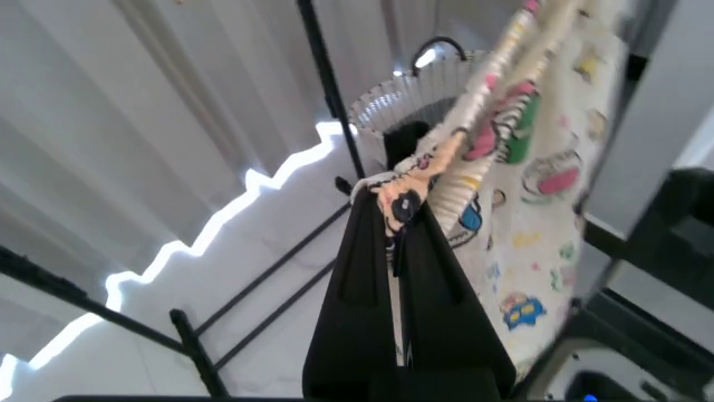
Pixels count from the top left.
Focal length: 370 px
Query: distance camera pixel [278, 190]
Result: Approx. 146.0 centimetres
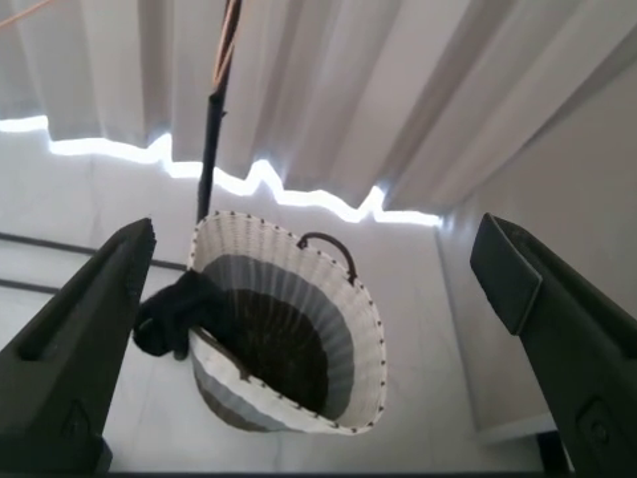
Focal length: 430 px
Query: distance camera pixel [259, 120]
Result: Approx. 129.9 centimetres
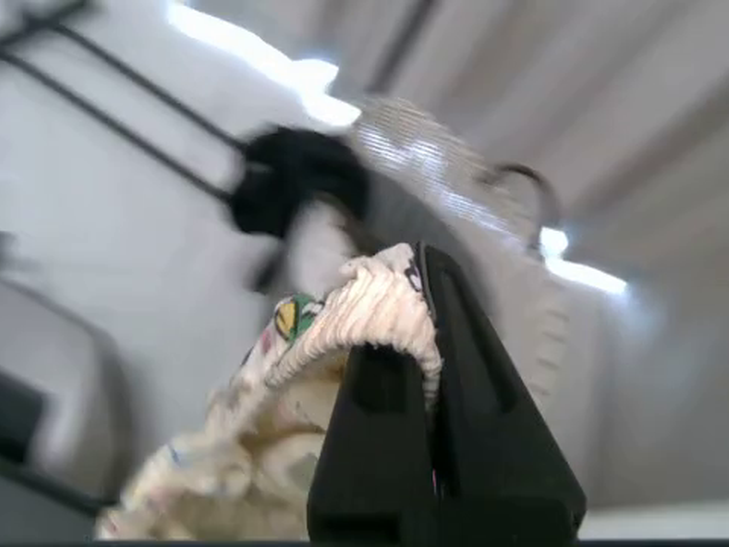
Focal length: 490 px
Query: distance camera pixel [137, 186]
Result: Approx. 102.5 centimetres
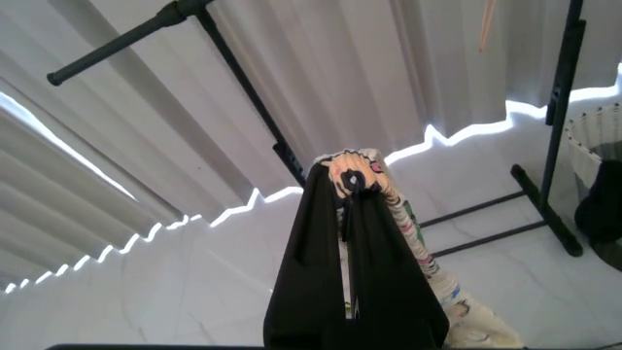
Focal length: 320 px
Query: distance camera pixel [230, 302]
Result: Approx. 147.4 centimetres
